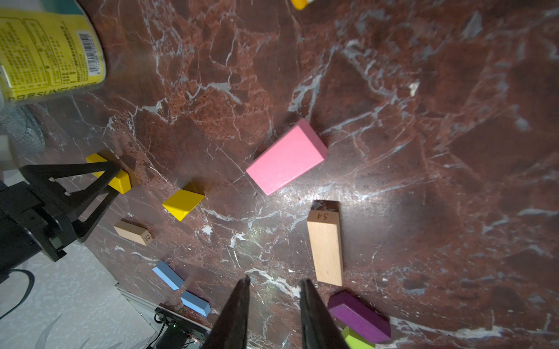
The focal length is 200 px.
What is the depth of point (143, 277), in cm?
49.2
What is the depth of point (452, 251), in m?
0.145
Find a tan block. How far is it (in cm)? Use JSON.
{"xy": [134, 233], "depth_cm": 33.5}
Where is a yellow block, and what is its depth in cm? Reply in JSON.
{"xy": [185, 200], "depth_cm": 22.0}
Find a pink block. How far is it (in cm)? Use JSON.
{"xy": [300, 150], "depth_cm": 13.6}
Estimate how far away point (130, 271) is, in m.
0.519
